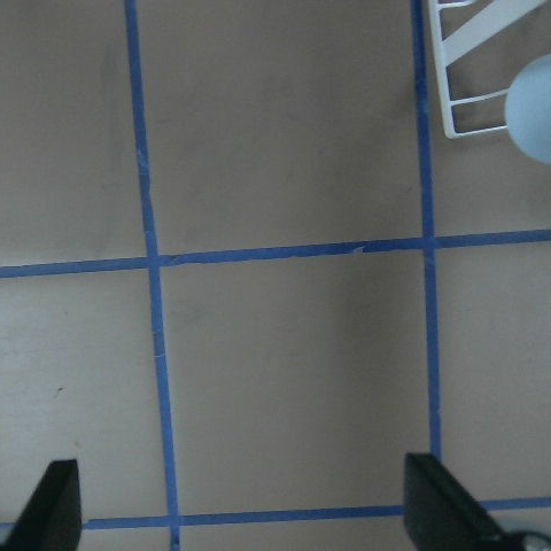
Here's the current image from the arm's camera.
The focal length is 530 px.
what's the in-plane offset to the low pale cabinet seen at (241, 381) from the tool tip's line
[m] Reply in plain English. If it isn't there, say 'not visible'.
not visible
Any cup in view?
Yes
